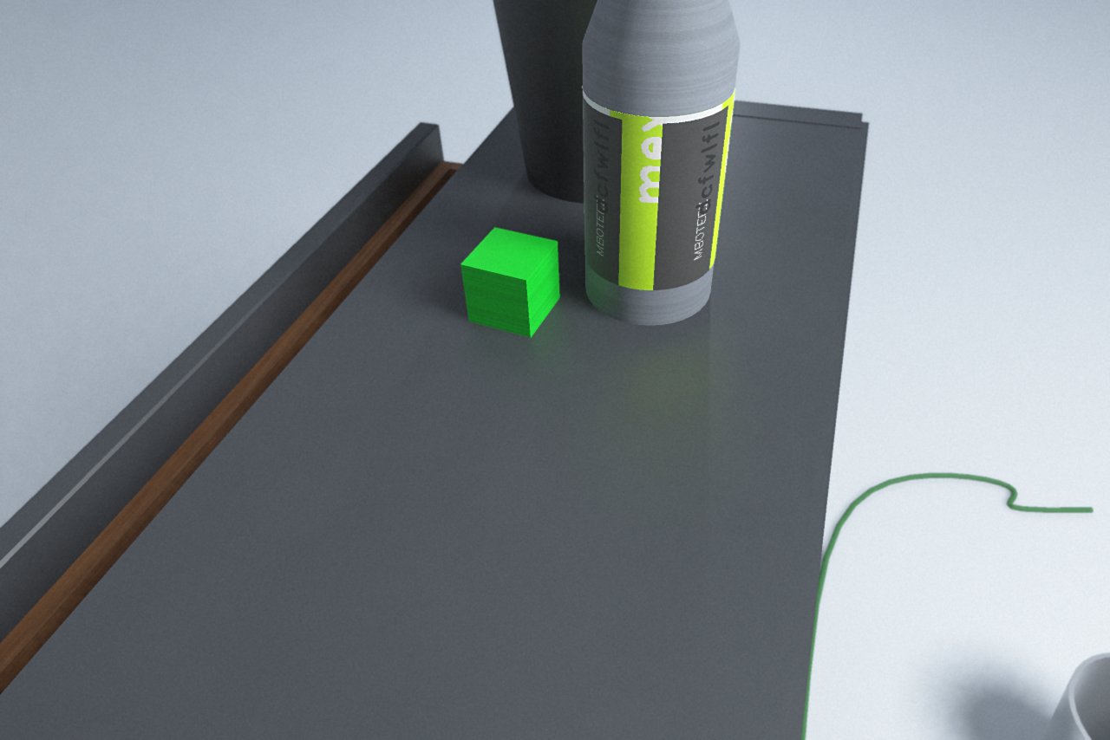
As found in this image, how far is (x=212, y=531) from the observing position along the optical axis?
21.1 cm

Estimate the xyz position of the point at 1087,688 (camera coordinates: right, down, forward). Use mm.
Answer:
(356, 213, 522)

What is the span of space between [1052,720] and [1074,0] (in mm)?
1748

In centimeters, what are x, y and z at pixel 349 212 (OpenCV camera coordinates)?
(-9.7, -7.4, 36.8)

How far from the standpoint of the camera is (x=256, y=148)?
4.299 feet

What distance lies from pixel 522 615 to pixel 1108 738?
1.851ft

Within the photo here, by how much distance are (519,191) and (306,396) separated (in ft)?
0.458

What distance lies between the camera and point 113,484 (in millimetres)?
263

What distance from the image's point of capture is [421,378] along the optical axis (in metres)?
0.253

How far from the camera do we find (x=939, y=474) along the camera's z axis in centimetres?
74.1

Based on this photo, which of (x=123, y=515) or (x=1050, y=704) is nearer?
(x=123, y=515)

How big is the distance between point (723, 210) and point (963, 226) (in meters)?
0.891

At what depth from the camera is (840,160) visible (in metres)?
0.348

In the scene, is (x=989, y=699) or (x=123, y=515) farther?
(x=989, y=699)

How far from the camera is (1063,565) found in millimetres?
670

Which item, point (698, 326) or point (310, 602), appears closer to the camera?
point (310, 602)

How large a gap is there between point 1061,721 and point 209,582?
53.3 cm

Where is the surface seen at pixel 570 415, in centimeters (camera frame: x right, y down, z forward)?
(0.5, 1.4, 23.8)

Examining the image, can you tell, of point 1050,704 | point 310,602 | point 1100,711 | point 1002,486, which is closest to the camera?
point 310,602

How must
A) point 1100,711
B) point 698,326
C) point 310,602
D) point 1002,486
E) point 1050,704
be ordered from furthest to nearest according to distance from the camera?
1. point 1002,486
2. point 1050,704
3. point 1100,711
4. point 698,326
5. point 310,602

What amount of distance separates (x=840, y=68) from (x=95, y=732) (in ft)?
5.174

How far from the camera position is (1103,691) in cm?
52.4

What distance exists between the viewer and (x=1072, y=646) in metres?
0.616
